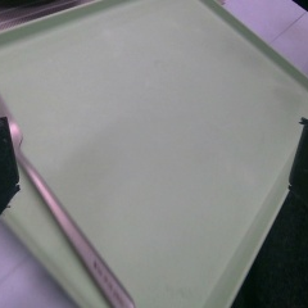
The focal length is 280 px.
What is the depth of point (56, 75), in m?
0.240
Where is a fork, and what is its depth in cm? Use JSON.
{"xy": [40, 188], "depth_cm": 18.6}
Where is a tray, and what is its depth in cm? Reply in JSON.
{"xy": [171, 121], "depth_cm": 25.7}
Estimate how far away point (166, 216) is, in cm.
20.6
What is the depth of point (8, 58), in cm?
23.1
